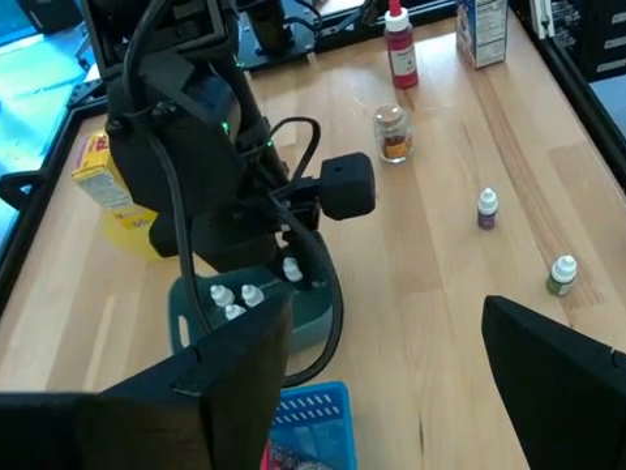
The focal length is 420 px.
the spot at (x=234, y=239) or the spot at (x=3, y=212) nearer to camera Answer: The spot at (x=234, y=239), it seems.
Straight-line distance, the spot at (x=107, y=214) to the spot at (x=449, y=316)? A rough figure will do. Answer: Best guess: 37 cm.
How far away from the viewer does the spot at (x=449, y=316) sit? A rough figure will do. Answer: Close to 37 cm.
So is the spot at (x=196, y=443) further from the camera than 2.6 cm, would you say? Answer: Yes.
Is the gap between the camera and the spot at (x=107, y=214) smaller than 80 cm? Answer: Yes.
